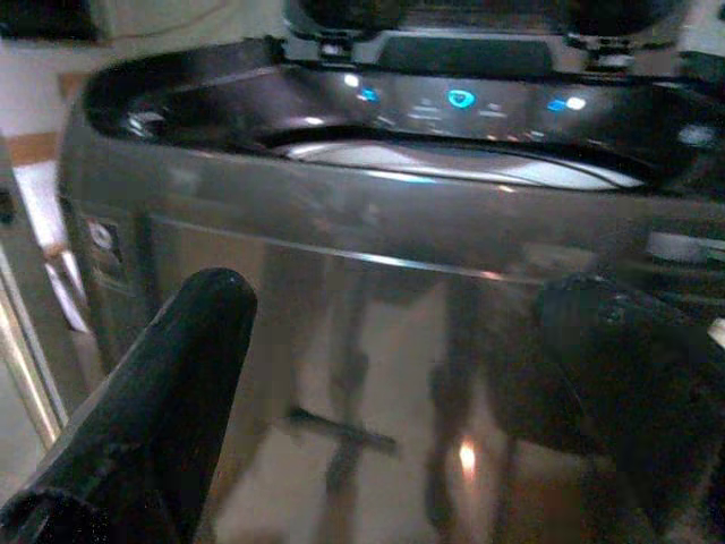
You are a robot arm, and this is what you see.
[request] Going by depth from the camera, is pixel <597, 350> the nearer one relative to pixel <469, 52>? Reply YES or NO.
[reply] YES
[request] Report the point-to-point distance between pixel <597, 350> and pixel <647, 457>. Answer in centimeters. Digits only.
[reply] 1.8
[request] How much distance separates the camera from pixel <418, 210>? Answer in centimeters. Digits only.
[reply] 22.3
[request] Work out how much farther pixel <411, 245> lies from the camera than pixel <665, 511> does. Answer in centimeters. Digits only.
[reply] 15.9
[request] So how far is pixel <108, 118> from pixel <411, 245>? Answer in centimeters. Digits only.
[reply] 26.9
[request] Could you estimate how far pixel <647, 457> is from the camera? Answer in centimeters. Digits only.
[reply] 7.1
